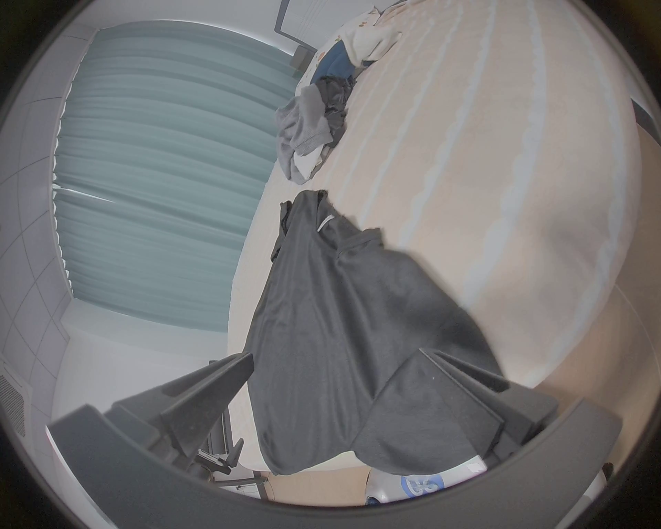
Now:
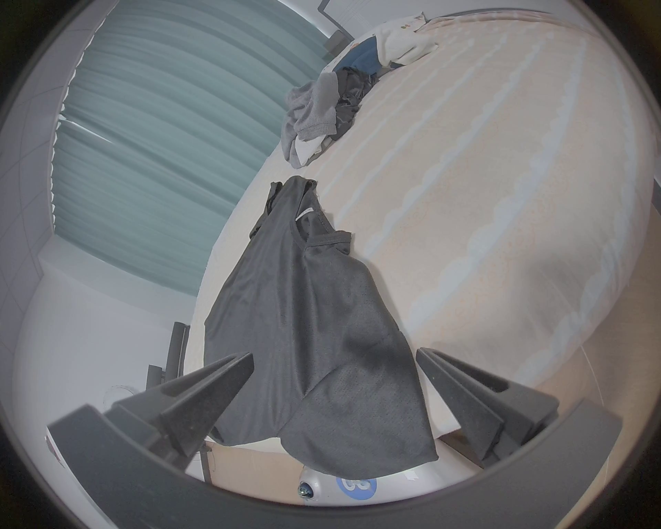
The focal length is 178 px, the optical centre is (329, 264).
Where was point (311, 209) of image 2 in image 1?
[331, 216]
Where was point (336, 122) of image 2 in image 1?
[330, 130]
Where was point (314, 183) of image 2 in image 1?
[325, 192]
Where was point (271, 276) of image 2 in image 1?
[305, 291]
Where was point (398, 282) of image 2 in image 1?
[443, 260]
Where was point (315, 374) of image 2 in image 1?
[380, 375]
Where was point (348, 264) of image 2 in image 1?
[390, 256]
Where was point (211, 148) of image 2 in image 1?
[210, 187]
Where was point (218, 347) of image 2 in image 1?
[261, 376]
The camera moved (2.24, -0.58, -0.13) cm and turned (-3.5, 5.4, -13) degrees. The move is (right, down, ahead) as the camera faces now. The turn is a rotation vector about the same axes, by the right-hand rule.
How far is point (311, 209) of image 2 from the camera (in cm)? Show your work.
In image 1: (331, 216)
Lens distortion: small
Without the rotation = (331, 216) rotated by (3.5, -5.4, 13) degrees = (326, 204)
Shift in x = 326 - 311 = 15 px
Pixels from centre = 326 - 329 = -3 px
Depth = (focal length · move right - pixels from centre · move ahead) / shift = (178 · 2.24 - (-3) · (-0.13)) / 15 = (398.72 - 0.39) / 15 = 398.33 / 15 = 26.6 cm
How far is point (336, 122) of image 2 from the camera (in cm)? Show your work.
In image 1: (330, 130)
Lens distortion: too large to triangulate
Depth ≈ 29.9 cm
